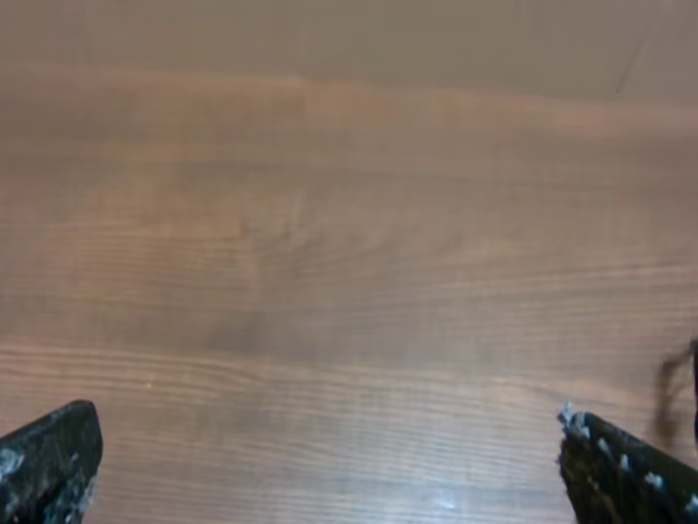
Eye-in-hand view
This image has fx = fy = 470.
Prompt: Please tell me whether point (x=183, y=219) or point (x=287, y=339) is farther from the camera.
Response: Point (x=183, y=219).

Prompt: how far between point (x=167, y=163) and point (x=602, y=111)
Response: 47.8cm.

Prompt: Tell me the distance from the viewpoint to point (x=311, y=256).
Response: 38.3cm.

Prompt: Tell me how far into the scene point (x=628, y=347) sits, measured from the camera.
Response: 34.3cm.

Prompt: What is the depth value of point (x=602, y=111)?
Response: 54.0cm.

